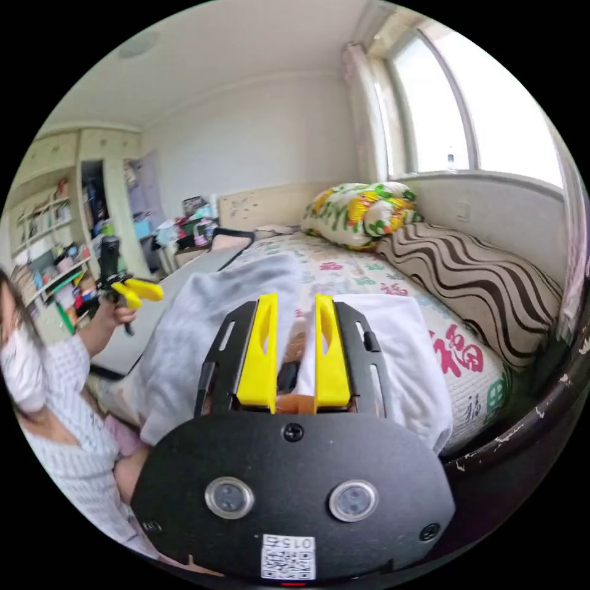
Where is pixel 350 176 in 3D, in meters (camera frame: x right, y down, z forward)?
(0.784, -1.688, 1.985)

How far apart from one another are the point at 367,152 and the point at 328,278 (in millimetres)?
1574

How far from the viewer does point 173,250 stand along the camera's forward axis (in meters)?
2.114

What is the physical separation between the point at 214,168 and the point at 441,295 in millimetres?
3027

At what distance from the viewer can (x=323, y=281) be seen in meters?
0.792

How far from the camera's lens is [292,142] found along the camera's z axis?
1.815 meters

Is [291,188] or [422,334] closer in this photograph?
[422,334]

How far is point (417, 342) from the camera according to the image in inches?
12.11

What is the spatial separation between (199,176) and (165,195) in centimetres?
73.8

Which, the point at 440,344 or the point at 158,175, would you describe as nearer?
the point at 440,344

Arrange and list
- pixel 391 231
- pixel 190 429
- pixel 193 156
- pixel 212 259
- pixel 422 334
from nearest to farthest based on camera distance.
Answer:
1. pixel 190 429
2. pixel 422 334
3. pixel 391 231
4. pixel 212 259
5. pixel 193 156

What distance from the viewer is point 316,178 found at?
204.5 centimetres

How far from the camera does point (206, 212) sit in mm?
2090

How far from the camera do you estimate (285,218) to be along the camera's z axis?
2.233 metres

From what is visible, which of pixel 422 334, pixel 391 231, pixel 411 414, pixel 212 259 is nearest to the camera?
pixel 411 414

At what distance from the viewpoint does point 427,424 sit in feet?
0.614

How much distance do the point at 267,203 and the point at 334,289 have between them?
2042mm

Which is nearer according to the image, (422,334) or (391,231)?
(422,334)

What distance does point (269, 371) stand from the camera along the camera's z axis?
0.069m

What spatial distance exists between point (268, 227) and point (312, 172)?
1.045 meters

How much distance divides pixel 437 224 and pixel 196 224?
8.586 ft

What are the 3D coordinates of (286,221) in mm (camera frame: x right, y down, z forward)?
(-100, -1058, 2244)

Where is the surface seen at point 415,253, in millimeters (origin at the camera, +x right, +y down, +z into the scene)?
(597, -222, 713)
